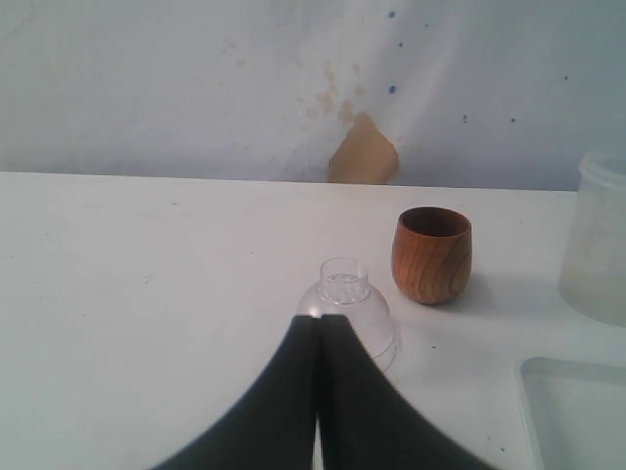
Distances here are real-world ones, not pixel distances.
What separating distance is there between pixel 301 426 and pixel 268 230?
551mm

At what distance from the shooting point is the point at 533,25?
69.2 cm

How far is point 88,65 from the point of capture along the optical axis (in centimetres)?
76.7

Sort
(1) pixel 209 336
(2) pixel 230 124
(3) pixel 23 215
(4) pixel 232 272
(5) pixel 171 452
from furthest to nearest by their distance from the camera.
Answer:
(2) pixel 230 124 > (3) pixel 23 215 > (4) pixel 232 272 > (1) pixel 209 336 > (5) pixel 171 452

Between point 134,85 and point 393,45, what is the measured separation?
0.412 metres

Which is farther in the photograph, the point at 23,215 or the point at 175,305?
the point at 23,215

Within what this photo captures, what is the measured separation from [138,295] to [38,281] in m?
0.117

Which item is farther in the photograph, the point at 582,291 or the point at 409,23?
the point at 409,23

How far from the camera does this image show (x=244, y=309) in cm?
46.4

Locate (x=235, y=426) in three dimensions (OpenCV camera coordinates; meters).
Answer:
(-0.011, 0.031, 0.070)

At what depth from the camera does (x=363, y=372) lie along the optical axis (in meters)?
0.088

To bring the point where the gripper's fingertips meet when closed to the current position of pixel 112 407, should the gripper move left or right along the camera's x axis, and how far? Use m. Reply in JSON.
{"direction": "left", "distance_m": 0.148}

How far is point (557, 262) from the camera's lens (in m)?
0.539

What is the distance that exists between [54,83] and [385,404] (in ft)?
2.824

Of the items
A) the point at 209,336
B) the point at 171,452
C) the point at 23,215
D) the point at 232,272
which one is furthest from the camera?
the point at 23,215

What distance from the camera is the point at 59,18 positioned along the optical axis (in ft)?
2.424

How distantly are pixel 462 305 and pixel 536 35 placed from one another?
44.9 cm

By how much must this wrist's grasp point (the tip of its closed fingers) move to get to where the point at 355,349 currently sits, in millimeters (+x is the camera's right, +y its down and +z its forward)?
(7, -5, -23)

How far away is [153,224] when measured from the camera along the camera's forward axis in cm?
63.6

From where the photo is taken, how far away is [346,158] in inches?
31.43

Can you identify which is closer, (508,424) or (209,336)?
(508,424)

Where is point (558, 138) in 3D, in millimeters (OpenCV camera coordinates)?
(383, -116, 754)

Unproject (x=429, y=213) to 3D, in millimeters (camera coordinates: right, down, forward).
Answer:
(118, 1, 484)

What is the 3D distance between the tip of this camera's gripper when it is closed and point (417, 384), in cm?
28.4

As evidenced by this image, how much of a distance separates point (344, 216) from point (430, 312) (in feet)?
0.751

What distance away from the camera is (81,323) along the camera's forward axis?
44.8cm

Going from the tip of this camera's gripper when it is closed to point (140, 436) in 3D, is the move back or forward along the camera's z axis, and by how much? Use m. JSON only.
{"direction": "forward", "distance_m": 0.215}
